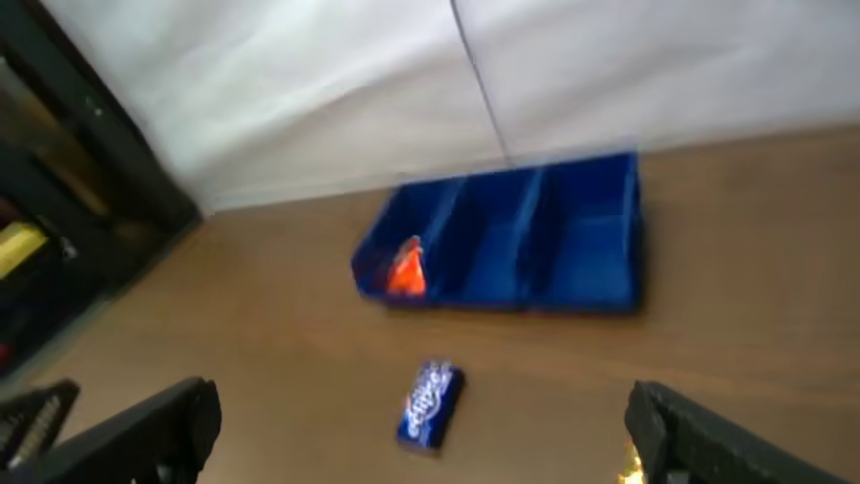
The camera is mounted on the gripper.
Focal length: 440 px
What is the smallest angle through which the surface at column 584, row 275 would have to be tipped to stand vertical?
88°
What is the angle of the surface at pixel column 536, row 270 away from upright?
4°
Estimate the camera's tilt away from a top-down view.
55°
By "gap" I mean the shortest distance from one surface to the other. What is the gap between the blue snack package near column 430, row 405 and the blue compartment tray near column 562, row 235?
6.2 centimetres
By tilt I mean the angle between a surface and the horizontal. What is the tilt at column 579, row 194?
89°
